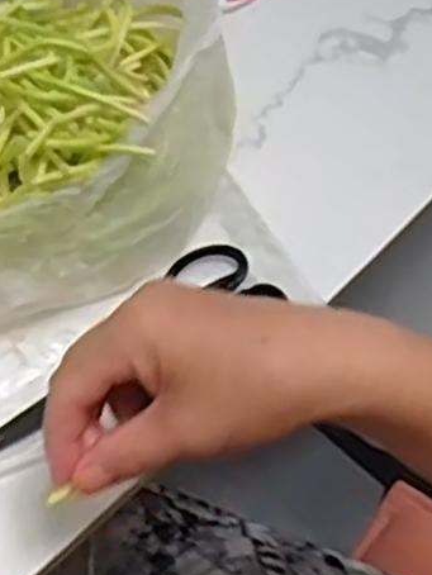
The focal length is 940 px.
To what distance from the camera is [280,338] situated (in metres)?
0.352

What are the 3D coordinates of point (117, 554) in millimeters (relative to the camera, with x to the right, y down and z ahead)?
(-69, 182, 655)

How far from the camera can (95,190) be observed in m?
0.483

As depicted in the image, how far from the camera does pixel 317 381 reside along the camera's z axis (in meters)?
0.348

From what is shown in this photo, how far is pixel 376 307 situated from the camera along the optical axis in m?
0.982

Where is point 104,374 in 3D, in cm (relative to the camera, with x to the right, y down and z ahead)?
(-4.3, 3.3, 35.9)

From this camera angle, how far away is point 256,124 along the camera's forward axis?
616mm

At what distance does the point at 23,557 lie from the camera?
440 mm

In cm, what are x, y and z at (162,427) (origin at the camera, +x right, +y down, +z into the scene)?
(-2.1, 5.3, 36.0)

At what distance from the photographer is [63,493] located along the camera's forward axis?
379 mm

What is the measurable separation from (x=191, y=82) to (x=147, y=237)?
9.0 centimetres

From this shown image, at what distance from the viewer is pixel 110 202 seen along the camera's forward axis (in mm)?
510

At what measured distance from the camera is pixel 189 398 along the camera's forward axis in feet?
1.162
